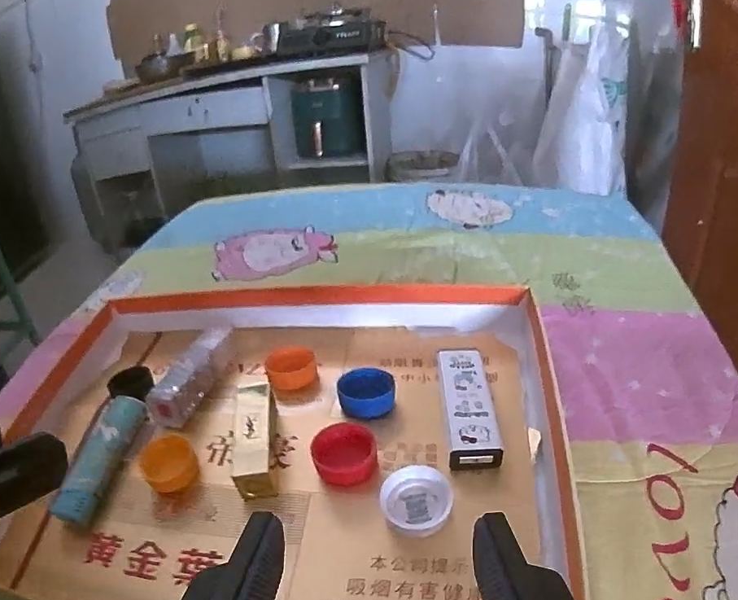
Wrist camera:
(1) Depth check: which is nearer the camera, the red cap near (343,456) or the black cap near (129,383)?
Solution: The red cap.
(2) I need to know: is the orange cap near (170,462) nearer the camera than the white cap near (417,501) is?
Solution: No.
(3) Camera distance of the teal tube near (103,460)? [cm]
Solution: Approx. 22.9 centimeters.
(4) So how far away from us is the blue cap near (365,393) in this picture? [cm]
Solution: Approx. 26.1 centimeters.
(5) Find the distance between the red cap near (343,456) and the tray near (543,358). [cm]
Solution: Approx. 11.4 centimeters.
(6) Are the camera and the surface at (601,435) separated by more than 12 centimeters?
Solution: Yes.
